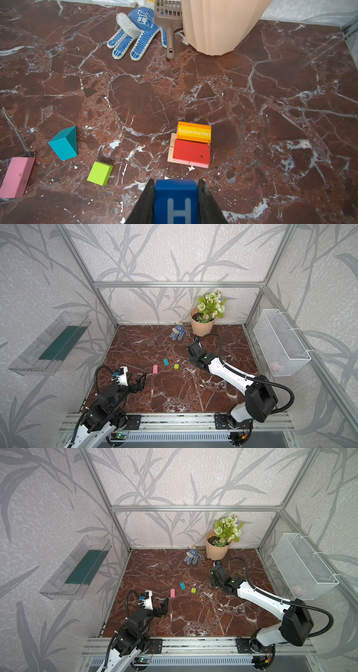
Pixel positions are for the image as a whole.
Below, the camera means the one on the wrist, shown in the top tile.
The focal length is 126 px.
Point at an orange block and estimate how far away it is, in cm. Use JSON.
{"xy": [194, 132], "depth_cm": 21.5}
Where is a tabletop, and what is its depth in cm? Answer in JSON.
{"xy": [271, 116], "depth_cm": 27.5}
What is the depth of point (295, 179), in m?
0.237
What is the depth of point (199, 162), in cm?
20.1
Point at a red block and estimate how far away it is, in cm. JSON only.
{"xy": [193, 155], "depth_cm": 20.4}
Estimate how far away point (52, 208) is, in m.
0.218
